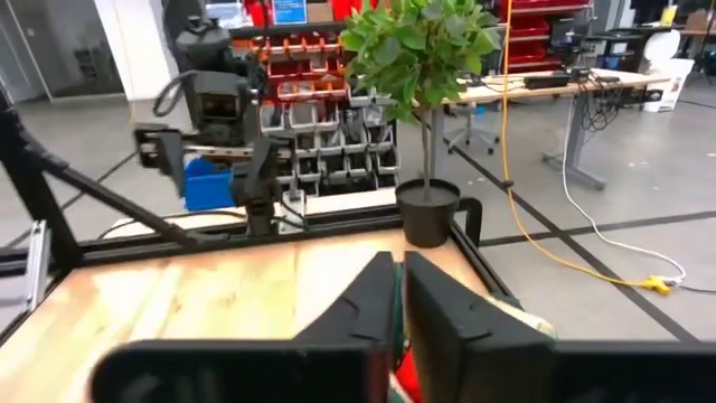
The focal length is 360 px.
Input: Which one is more in the foreground, point (x=584, y=228) or point (x=631, y=330)?
Output: Point (x=631, y=330).
Input: Which one is more in the foreground, point (x=422, y=282) or point (x=93, y=296)?
Output: Point (x=422, y=282).
Input: Which one is more in the foreground, point (x=6, y=222) or point (x=625, y=168)?
Output: Point (x=6, y=222).
Input: please estimate depth for point (x=495, y=251)
Output: About 215 cm.
